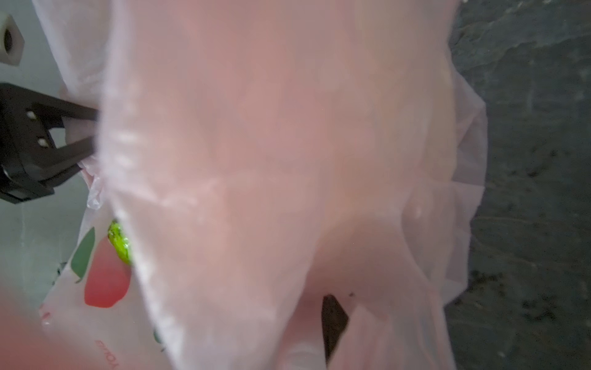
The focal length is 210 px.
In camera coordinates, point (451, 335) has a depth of 4.0 inches.
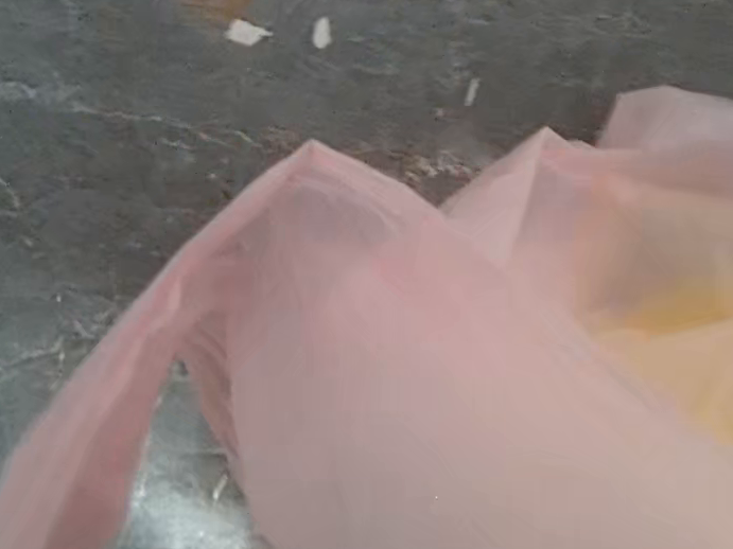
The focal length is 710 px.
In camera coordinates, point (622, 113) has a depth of 6.1 inches.
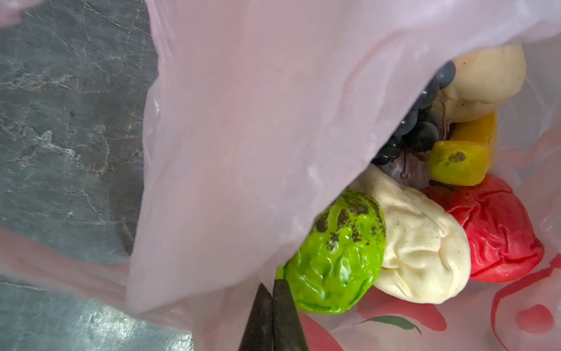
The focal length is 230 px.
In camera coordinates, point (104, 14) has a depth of 5.4 inches.
